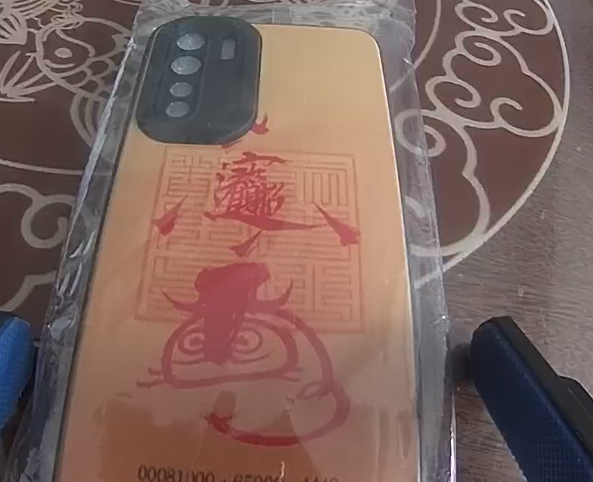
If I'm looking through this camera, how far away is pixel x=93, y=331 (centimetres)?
9.5 cm

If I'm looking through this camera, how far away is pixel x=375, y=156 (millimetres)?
122 mm

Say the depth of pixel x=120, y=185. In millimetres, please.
112 mm

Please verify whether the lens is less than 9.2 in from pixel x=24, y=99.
yep

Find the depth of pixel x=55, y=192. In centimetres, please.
13.5 cm

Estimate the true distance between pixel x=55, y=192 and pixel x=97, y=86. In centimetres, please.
4.2 cm

